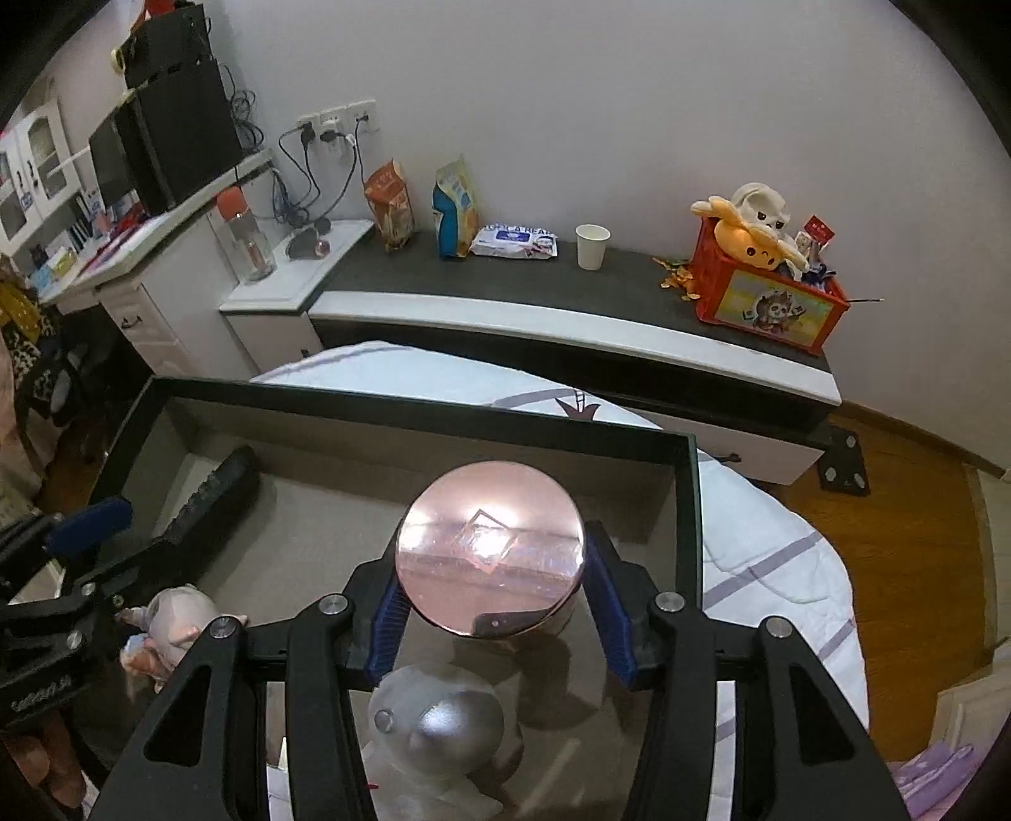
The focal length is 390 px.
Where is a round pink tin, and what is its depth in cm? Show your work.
Pixel: (490, 553)
Edges: (395, 550), (585, 550)
Apparent size = 585 − 395 = 190 px
Actual size ≈ 4.6 cm
Distance from the camera = focal length × actual size ÷ apparent size = 390 × 4.6 ÷ 190 = 9.4 cm
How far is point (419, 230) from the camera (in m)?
0.924
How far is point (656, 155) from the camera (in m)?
0.633
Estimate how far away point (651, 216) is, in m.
0.761
